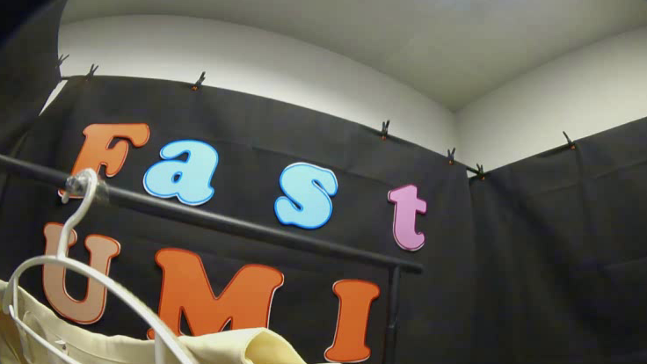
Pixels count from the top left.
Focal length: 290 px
Camera distance of the black rail located at column 220, row 225 in metres? Reply in plain English. -> Close to 0.258 m.
distance from camera to point column 119, row 148 in metres? Reply in plain English. -> Point column 119, row 148 sits about 0.770 m away.
closest to cam between point column 344, row 169 and point column 445, row 134? Reply in plain English. -> Point column 344, row 169 is the nearer one.
